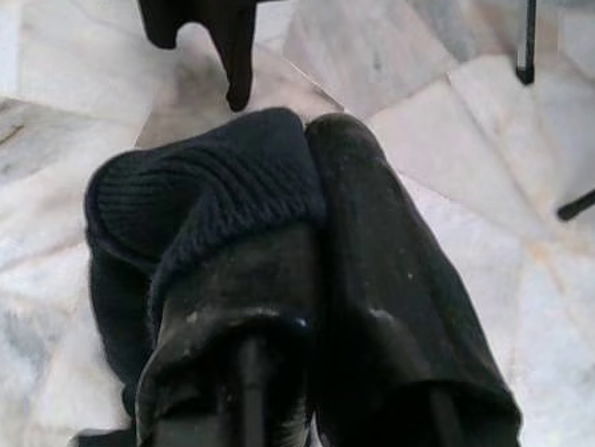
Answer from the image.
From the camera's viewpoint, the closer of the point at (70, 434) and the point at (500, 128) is the point at (70, 434).
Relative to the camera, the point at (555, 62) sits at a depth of 1003 millimetres.
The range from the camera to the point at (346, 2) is 1039 millimetres.
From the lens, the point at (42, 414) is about 715 millimetres away.
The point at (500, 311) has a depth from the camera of 811 millimetres.
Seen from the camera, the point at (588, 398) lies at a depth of 768 millimetres.
